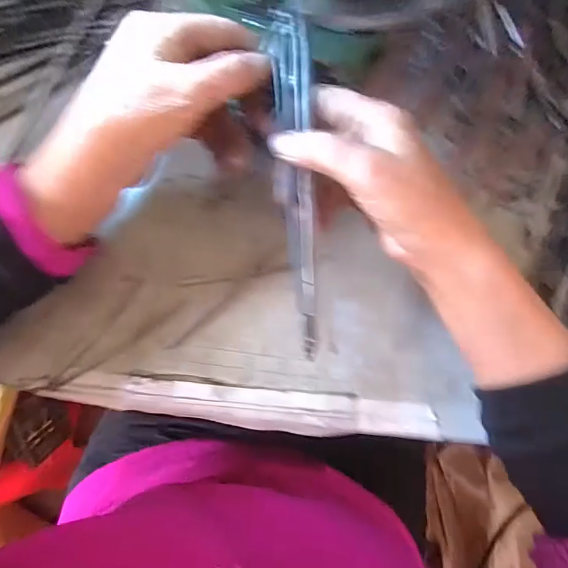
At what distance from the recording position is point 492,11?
31.2 cm

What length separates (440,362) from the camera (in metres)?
0.280

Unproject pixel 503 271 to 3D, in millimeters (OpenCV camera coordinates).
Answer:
(117, -6, 220)

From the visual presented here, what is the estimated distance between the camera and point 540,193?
0.304m

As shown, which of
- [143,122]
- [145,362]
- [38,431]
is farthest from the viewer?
[38,431]

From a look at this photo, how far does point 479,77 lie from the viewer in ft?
1.017

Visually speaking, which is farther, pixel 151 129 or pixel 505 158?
pixel 505 158

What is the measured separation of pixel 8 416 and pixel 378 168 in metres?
0.467

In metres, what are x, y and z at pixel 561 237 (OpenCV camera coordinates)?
(0.196, -0.033, 0.293)

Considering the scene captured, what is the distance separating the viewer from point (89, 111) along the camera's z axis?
0.213 m

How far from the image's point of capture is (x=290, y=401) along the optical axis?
267mm

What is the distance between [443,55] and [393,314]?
199 millimetres

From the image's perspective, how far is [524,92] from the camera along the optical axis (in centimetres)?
30.7

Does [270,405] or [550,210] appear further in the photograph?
[550,210]

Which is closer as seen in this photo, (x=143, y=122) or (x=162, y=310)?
(x=143, y=122)

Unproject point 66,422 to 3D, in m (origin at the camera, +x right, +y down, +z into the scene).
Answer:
(-0.371, 0.237, 0.689)

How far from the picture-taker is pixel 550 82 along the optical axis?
12.19 inches

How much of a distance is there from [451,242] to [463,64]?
7.13 inches

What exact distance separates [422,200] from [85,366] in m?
0.225

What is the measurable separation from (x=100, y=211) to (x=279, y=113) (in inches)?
4.67

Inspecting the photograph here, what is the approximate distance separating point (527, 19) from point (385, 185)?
0.222 metres

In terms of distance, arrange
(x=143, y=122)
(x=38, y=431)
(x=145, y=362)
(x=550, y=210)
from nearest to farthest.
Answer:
(x=143, y=122), (x=145, y=362), (x=550, y=210), (x=38, y=431)

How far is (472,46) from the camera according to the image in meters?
0.311
